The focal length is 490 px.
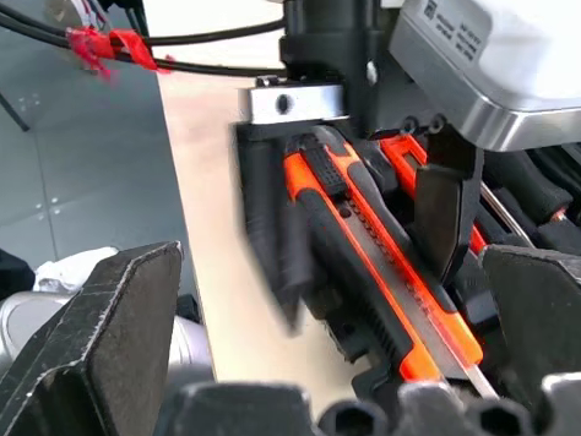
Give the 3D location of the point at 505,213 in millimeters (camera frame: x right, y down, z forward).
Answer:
(95, -2, 214)

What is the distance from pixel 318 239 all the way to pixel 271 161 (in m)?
0.038

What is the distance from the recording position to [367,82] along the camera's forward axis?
0.148 m

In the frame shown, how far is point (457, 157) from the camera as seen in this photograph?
6.84 inches

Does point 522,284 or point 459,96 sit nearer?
point 522,284

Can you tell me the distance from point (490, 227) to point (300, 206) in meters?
0.084

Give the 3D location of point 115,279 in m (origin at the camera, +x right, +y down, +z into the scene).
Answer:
(-0.027, 0.009, 0.074)

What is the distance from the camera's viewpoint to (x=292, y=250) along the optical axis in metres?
0.196

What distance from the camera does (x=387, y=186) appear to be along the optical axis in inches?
9.02

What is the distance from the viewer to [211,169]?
270 mm

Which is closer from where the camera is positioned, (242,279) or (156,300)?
(156,300)

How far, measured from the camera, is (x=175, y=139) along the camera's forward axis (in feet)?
0.945

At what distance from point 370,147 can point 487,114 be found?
13.5cm

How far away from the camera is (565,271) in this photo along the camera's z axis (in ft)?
0.241

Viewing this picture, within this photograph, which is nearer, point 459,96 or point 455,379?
point 459,96

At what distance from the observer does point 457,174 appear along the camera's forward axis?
0.174 meters

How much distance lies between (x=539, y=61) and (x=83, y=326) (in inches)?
3.73

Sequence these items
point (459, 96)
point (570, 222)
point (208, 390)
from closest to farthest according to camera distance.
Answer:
point (208, 390) → point (459, 96) → point (570, 222)

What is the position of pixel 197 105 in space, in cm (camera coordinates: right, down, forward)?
(-5.7, -6.8, 30.2)

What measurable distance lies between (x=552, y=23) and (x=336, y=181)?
0.128 meters

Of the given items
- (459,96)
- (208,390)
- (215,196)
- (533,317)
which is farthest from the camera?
(215,196)

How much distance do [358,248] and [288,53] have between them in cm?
8.3

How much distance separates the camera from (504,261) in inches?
3.69
